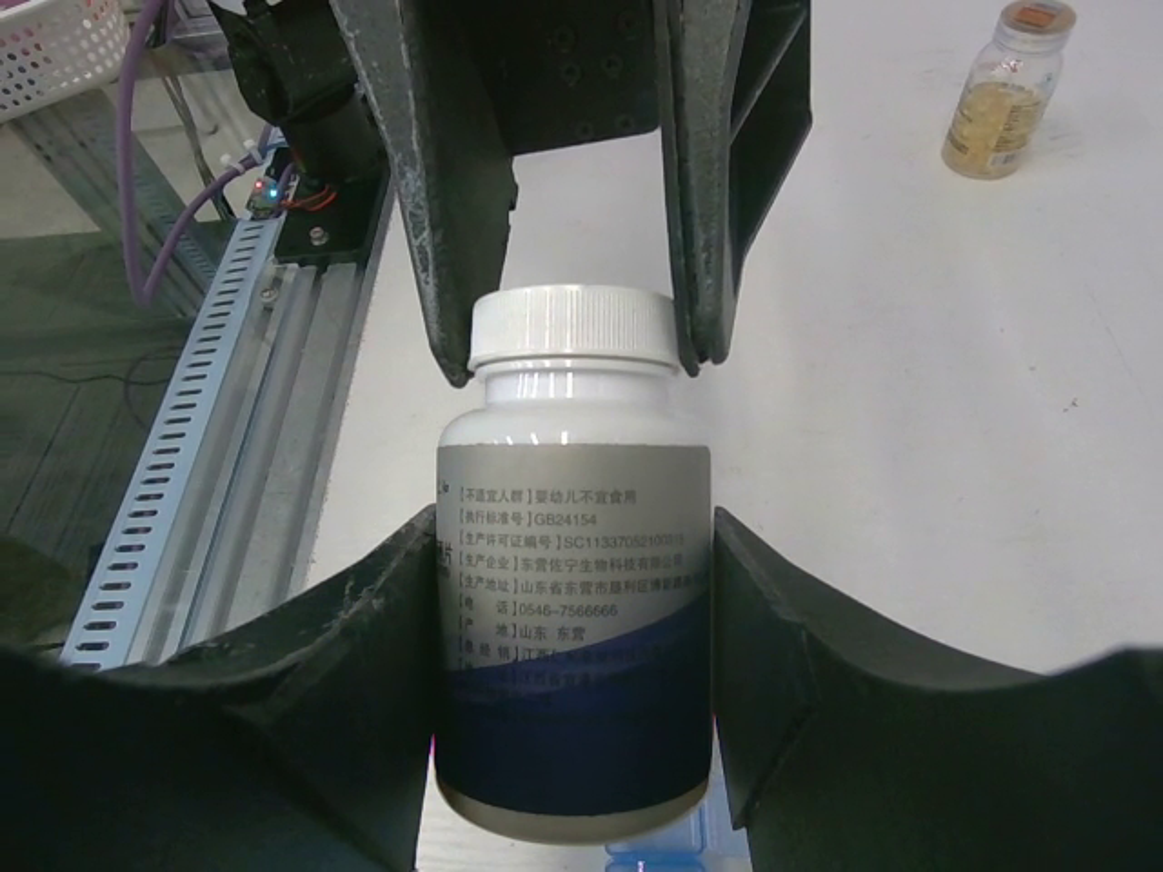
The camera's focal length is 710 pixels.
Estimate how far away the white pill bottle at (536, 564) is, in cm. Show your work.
True size: about 4.4 cm
Opposite edges: (440, 564), (709, 564)
Apparent size = 709 - 440 = 269 px
Distance = focal length * true size / apparent size = 710 * 4.4 / 269 = 11.6 cm
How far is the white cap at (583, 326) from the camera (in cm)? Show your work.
True size: about 3.4 cm
Opposite edges: (473, 328), (672, 326)
Apparent size = sqrt((672 - 473)^2 + (328 - 326)^2) = 199 px
Distance = focal length * true size / apparent size = 710 * 3.4 / 199 = 12.1 cm
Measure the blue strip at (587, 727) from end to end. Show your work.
True size: about 4.7 cm
Opposite edges: (438, 772), (710, 691)
Apparent size = sqrt((710 - 438)^2 + (772 - 691)^2) = 284 px
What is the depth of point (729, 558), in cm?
11.8
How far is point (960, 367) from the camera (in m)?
0.393
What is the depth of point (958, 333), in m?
0.406
